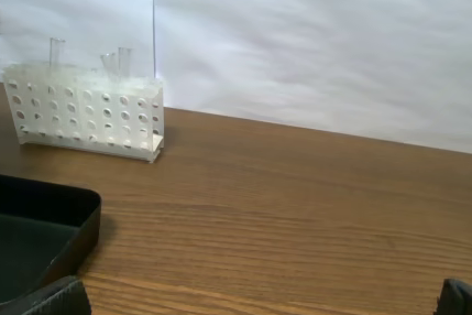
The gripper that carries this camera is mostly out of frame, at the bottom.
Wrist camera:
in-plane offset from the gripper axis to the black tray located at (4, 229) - 24.3 centimeters left, then 11.7 centimeters down
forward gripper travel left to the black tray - 19.9 centimeters
